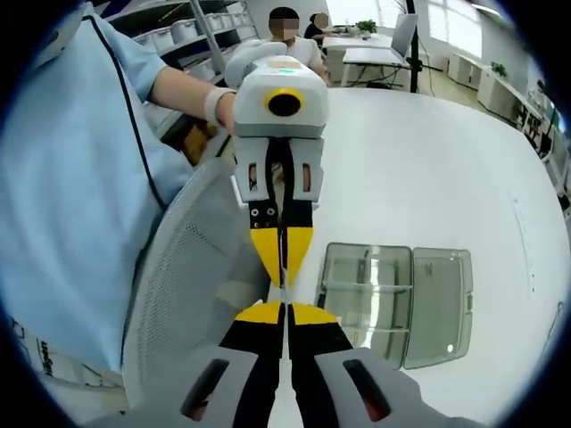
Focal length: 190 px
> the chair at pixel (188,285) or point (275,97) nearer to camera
point (275,97)
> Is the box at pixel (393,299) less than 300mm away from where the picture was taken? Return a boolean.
true
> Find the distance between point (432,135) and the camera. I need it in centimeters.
34.5cm
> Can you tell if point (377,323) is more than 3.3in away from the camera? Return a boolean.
true
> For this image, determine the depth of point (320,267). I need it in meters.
0.269m
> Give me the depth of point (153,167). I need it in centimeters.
18.1cm
